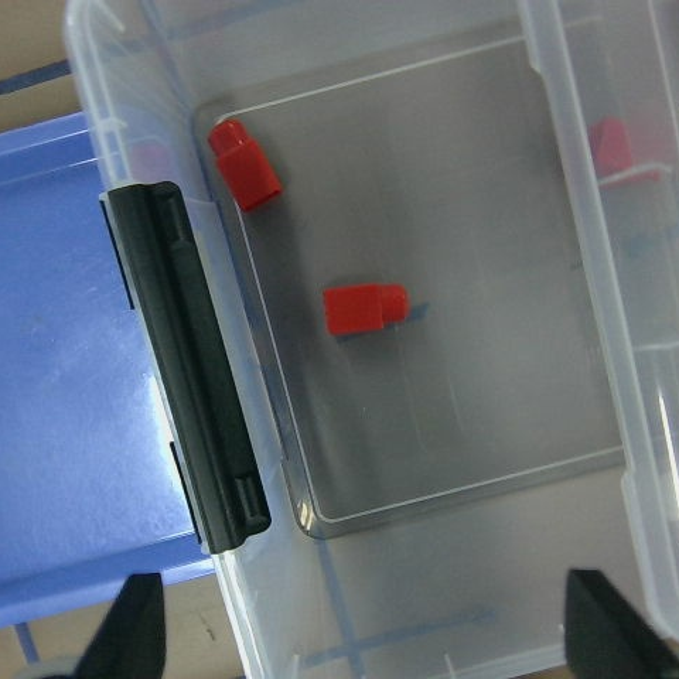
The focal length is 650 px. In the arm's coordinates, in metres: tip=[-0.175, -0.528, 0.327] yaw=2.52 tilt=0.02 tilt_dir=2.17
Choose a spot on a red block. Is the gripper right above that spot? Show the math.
Red block: at (252, 183)
Going straight down, the gripper lands at: (326, 370)
Offset right in the picture ≈ -0.049 m
Offset up in the picture ≈ 0.131 m
Picture right, in the arm's axes = (cos(yaw), sin(yaw)) = (cos(2.52), sin(2.52)) = (-0.813, 0.582)
Picture up, in the arm's axes = (-sin(yaw), cos(yaw)) = (-0.582, -0.813)
Move = offset right × picture right + offset up × picture up = -0.049 × (-0.813, 0.582) + 0.131 × (-0.582, -0.813) = (-0.036, -0.135) m
Target = tip + move = (-0.175, -0.528) + (-0.036, -0.135) = (-0.211, -0.663) m
Length of the move = √((-0.036)² + (-0.135)²) = 0.140 m
Lined up (within 0.02 m)? 0.140 ≥ 0.02, so no
